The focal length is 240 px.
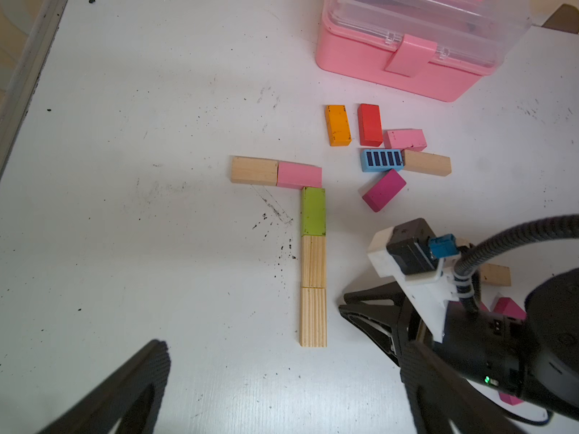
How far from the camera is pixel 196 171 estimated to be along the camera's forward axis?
1.028ft

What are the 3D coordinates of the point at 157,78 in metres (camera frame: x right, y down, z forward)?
(-0.187, -0.185, 0.341)

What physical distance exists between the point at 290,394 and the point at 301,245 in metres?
0.155

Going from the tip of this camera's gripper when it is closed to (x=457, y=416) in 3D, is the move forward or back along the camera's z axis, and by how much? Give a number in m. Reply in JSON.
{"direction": "back", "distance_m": 0.028}

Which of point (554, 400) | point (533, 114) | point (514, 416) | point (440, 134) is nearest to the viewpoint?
point (554, 400)

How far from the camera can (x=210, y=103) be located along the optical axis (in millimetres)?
342

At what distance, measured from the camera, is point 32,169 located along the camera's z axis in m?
0.284

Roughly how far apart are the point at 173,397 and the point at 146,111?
326mm

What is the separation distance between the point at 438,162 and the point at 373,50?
0.177m

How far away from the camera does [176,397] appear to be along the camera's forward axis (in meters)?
0.248

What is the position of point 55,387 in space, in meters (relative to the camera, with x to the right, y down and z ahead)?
(-0.230, 0.157, 0.236)

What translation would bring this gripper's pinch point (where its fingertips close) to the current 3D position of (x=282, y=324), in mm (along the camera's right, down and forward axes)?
(-7, 67, 186)

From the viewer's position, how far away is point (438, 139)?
38.7 centimetres

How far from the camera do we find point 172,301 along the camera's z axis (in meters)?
0.270

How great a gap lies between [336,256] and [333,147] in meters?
0.149

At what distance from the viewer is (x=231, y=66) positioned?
36.4 centimetres

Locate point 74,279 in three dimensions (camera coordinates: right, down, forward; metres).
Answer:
(-0.235, 0.064, 0.261)

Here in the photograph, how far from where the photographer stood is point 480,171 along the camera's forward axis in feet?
1.257

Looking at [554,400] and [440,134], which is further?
[440,134]

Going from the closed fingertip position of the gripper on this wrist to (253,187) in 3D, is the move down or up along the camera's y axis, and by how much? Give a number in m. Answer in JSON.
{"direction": "up", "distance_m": 0.087}

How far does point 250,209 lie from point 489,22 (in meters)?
0.372

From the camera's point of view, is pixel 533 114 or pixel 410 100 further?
pixel 533 114

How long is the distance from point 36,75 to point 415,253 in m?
0.501

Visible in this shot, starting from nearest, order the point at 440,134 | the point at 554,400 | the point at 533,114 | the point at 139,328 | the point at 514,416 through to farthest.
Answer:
the point at 554,400 → the point at 139,328 → the point at 514,416 → the point at 440,134 → the point at 533,114

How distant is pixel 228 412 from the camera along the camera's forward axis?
252 millimetres

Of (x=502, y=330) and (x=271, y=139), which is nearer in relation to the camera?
(x=502, y=330)

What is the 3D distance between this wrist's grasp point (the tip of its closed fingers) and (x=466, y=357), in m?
0.183
